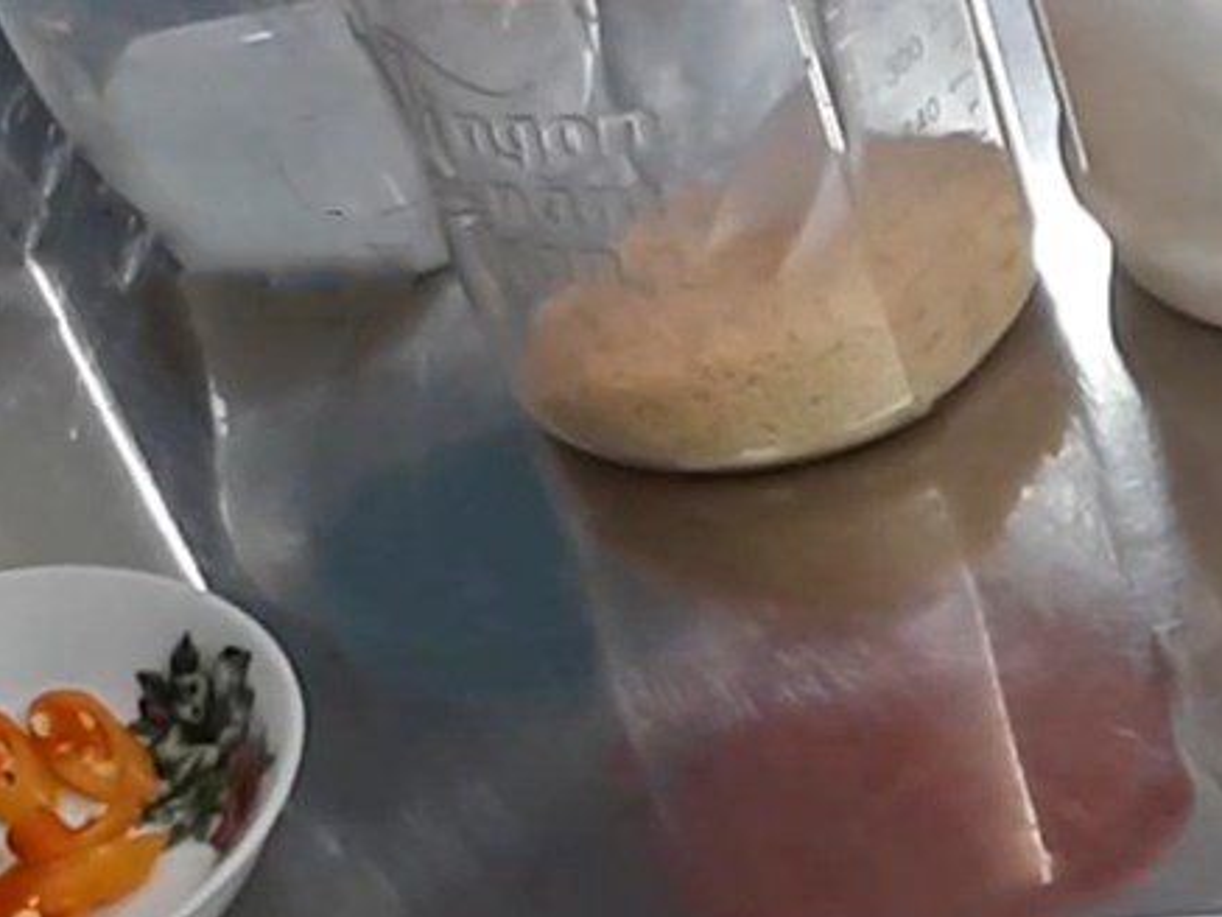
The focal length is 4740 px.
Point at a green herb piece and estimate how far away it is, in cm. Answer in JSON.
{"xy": [202, 745], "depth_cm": 75.3}
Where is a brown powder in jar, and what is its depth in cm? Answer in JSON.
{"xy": [787, 311], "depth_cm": 76.5}
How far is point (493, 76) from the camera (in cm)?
74.4
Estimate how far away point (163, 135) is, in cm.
86.5
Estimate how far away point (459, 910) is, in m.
0.74
